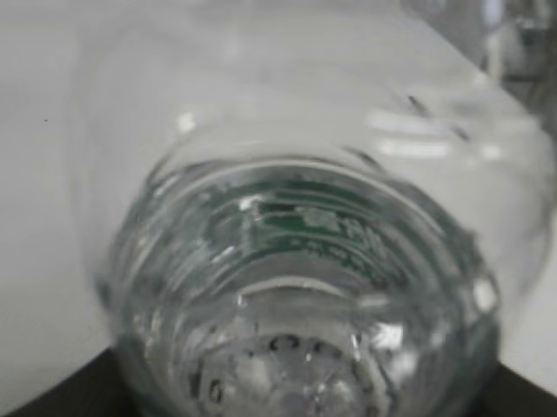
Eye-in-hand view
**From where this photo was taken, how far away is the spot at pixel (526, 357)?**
0.200 metres

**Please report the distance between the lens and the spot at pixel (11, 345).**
0.183 metres

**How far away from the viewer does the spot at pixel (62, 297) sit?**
0.201 metres

